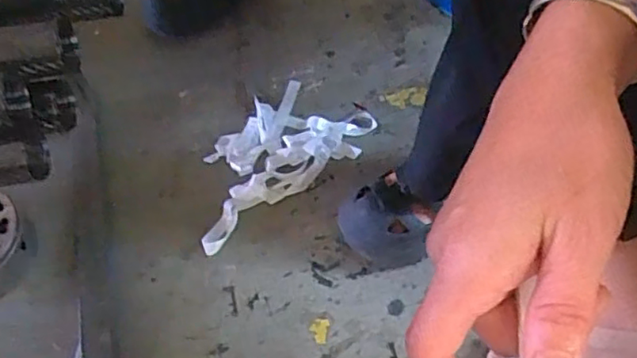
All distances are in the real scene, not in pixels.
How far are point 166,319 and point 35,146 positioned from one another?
21.57 inches

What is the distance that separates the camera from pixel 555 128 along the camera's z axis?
0.732ft

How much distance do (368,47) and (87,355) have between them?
0.583 m

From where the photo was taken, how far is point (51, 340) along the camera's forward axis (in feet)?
2.405

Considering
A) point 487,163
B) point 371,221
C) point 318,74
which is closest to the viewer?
point 487,163

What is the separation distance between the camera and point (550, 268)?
219mm

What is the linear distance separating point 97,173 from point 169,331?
0.805 ft

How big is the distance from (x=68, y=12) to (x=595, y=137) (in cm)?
21.9

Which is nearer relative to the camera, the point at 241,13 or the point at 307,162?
the point at 307,162

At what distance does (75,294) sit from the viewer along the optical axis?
753 millimetres

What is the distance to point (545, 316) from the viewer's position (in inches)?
8.47

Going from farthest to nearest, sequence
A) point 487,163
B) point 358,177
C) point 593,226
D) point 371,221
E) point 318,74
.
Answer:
point 318,74
point 358,177
point 371,221
point 487,163
point 593,226

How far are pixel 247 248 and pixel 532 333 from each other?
23.37 inches

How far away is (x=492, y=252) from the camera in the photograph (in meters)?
0.218

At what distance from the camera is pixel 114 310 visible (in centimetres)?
74.3

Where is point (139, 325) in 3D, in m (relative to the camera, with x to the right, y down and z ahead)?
(-0.214, 0.175, 0.736)

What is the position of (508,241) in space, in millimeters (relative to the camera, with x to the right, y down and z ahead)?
(66, 22, 216)

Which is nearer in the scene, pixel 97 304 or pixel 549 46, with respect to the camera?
pixel 549 46

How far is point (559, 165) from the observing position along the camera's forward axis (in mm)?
218

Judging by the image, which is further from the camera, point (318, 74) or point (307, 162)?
point (318, 74)

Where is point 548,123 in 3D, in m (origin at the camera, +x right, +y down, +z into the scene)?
(0.084, -0.020, 0.226)

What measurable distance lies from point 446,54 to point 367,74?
35.1 cm

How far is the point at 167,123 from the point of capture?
901mm
